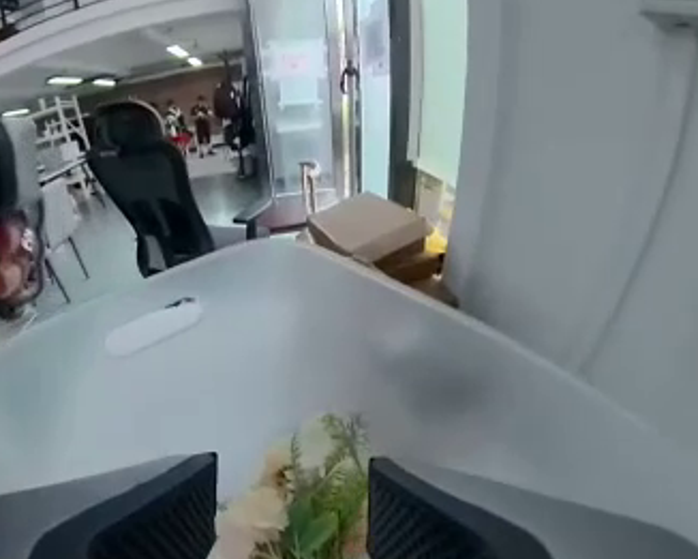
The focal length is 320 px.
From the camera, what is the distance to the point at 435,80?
1.216 meters

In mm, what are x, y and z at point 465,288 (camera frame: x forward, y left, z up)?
(657, -239, -16)

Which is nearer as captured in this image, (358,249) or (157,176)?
(358,249)

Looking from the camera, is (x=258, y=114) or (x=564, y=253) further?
(x=258, y=114)

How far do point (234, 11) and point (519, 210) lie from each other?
5.147 metres

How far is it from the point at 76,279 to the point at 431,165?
2.837 m

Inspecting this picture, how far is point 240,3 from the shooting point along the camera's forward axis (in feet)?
6.745

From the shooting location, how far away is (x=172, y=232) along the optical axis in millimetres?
1116

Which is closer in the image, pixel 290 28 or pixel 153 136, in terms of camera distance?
pixel 153 136

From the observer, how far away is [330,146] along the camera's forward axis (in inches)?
113.06

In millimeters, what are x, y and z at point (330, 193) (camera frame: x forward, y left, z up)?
(2998, 160, 803)

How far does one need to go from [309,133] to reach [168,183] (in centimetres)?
207.8

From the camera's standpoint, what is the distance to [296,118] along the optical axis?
266.1cm

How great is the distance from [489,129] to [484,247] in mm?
207

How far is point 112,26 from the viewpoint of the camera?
9.780 feet

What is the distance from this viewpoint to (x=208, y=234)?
3.759ft

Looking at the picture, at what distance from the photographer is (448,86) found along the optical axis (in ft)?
3.763
